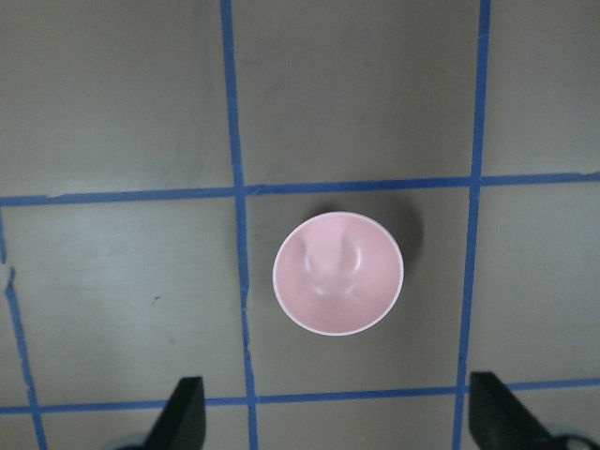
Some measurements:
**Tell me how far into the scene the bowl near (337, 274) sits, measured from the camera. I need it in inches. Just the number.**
17.8

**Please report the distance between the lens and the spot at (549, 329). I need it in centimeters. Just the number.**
47.4

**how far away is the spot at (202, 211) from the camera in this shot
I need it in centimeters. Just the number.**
43.4

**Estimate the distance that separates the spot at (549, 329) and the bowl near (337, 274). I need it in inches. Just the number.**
9.6

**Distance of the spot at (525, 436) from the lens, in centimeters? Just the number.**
11.0

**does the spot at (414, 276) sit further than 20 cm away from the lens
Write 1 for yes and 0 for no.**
1

